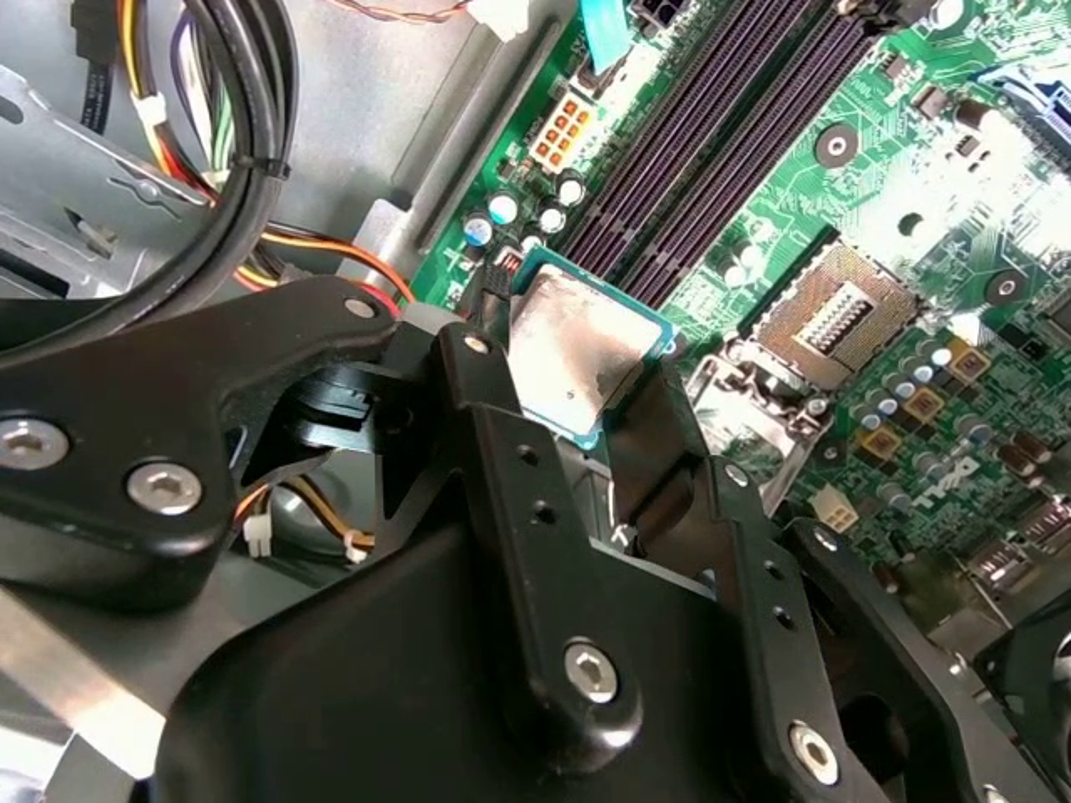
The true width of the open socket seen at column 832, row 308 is 0.04 metres.
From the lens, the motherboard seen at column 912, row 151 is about 0.18 metres away.
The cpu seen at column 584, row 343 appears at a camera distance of 0.15 metres.
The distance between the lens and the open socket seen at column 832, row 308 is 0.21 metres.
